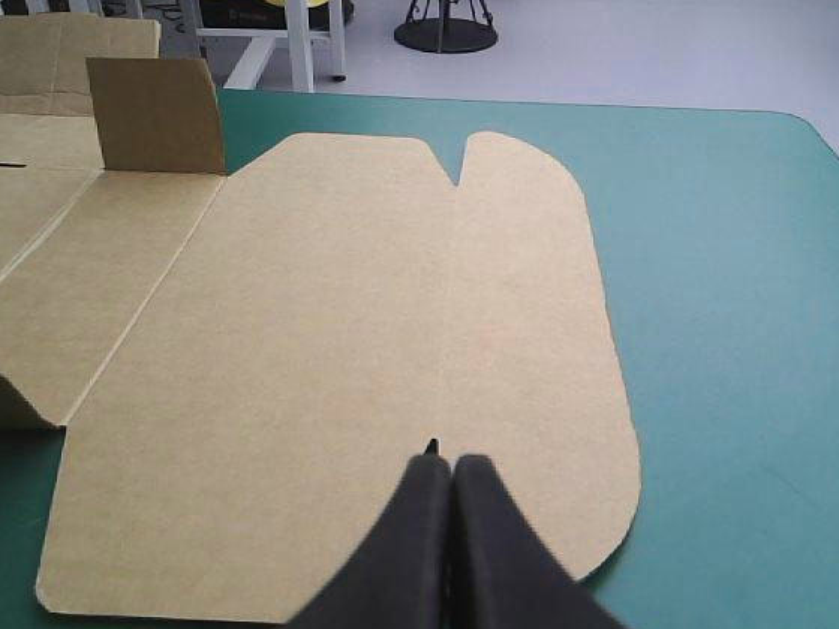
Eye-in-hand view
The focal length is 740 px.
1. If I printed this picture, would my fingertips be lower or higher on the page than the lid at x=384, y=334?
lower
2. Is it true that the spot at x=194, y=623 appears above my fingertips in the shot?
no
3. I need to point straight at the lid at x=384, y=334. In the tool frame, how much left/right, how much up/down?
left: 4 centimeters / down: 9 centimeters
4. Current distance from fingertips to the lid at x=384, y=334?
30 centimeters
